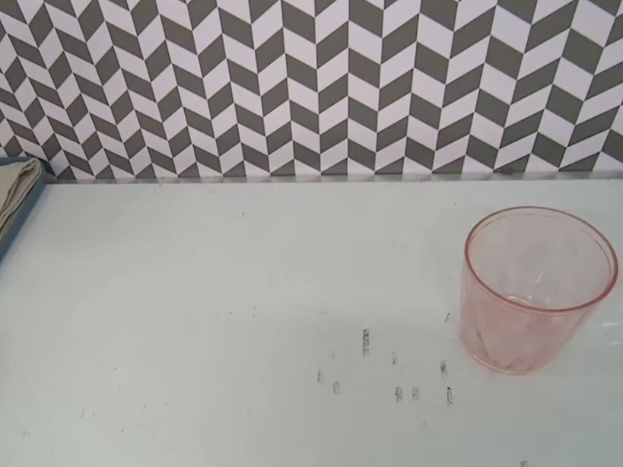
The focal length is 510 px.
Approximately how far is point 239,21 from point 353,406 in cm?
29.0

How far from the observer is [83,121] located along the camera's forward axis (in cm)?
49.0

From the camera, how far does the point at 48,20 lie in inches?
16.56

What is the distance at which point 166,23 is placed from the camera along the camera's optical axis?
426mm

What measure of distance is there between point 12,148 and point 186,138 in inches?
8.06

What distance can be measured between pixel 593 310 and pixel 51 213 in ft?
1.437

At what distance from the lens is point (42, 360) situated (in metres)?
0.364

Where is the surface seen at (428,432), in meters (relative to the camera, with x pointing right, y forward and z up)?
(0.068, 0.343, -0.117)

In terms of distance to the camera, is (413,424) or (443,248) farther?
(443,248)

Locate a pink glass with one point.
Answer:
(536, 292)

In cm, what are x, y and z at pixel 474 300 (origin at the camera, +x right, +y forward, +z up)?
(9.1, 34.0, -3.9)

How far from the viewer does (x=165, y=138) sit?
0.500m

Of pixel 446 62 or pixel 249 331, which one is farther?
pixel 446 62

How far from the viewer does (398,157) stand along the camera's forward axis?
505mm

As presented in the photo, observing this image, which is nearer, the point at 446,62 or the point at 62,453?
the point at 62,453

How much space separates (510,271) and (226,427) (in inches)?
8.02

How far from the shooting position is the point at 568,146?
1.617ft

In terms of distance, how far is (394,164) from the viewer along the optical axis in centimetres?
51.0
